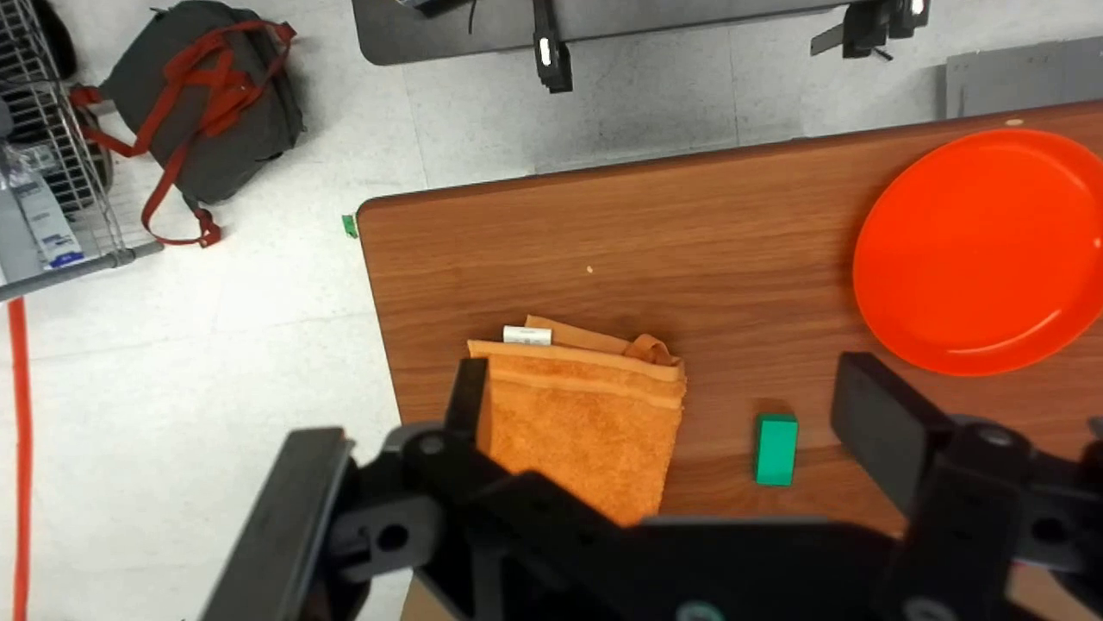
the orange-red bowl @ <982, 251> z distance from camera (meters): 0.48
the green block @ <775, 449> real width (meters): 0.04
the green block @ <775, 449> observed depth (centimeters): 53
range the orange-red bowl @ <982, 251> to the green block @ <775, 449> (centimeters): 22
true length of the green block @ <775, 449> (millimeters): 66
